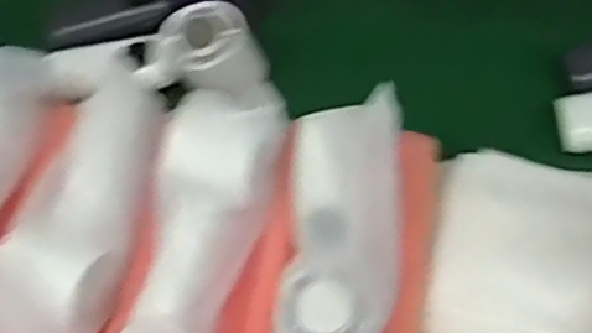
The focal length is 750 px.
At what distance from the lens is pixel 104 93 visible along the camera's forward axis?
497 mm

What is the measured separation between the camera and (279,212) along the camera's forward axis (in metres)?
0.470

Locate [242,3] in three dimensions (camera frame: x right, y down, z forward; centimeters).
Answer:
(-3.7, -12.0, 56.7)

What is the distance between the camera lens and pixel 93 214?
1.549 ft

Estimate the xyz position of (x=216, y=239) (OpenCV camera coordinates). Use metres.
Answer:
(-0.045, 0.044, 0.459)

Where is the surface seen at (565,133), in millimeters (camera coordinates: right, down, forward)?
(187, -24, 497)

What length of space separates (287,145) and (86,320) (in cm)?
15.6

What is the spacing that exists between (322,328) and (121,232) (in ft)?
0.466

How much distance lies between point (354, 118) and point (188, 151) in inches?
3.97

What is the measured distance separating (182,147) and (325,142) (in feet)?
0.277

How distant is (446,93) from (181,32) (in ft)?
0.631

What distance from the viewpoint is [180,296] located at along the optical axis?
44.8 centimetres

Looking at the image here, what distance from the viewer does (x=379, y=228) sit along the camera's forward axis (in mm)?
437

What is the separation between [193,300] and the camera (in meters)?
0.450

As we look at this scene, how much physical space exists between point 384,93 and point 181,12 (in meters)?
0.175

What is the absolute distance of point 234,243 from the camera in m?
0.462

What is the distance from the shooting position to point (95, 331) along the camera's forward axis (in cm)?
46.1

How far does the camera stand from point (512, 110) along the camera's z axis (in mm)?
520
